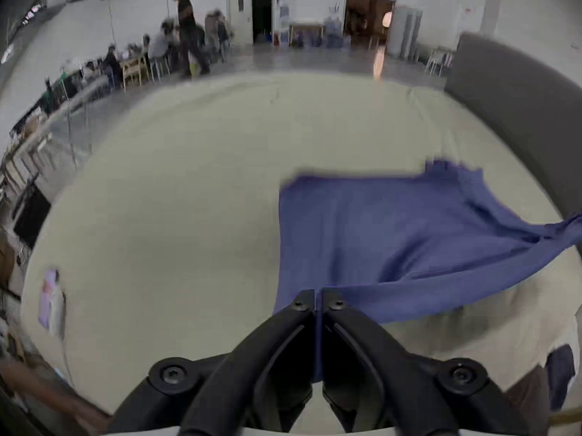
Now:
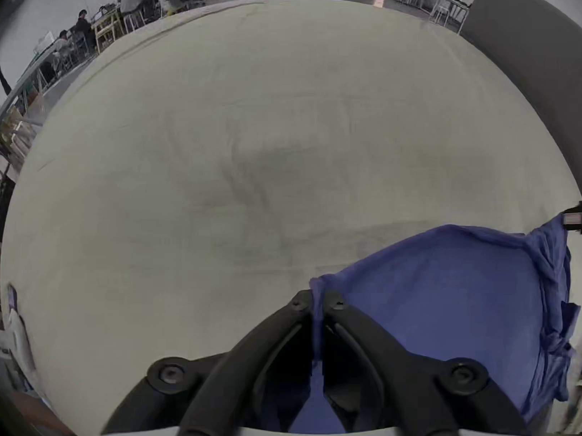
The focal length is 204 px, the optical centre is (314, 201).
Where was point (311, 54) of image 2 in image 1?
[323, 131]
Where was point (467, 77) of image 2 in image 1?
[438, 134]
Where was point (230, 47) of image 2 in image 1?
[268, 122]
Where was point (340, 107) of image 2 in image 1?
[340, 169]
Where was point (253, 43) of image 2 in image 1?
[283, 120]
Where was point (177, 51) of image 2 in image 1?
[227, 118]
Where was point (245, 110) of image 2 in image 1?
[285, 170]
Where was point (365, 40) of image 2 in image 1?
[359, 116]
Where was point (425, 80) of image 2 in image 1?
[399, 144]
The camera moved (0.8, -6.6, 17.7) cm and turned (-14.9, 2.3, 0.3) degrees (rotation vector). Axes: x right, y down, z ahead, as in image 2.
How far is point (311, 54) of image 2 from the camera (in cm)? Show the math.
Same point in image 1: (323, 131)
Lens distortion: too large to triangulate
Depth ≈ 31.4 cm
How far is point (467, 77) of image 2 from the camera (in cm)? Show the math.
Same point in image 1: (438, 134)
Lens distortion: too large to triangulate
Depth ≈ 38.3 cm
